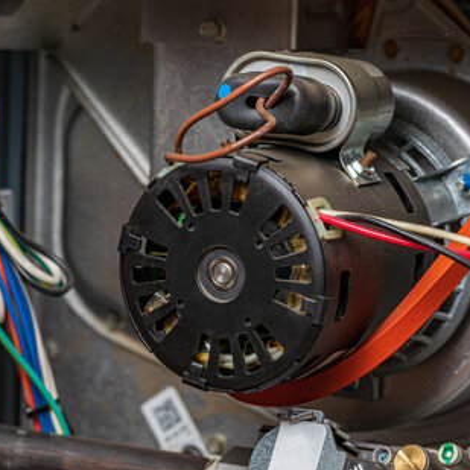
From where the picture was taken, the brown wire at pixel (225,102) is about 0.61 m away.
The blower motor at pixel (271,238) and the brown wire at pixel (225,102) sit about 0.05 m from each other.
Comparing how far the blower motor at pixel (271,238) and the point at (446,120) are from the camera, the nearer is the blower motor at pixel (271,238).
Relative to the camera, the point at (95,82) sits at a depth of 0.83 m.
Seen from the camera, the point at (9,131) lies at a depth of 0.84 m.
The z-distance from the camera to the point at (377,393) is 0.72 m.
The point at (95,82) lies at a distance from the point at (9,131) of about 0.05 m.
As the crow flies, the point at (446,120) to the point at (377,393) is 0.12 m.
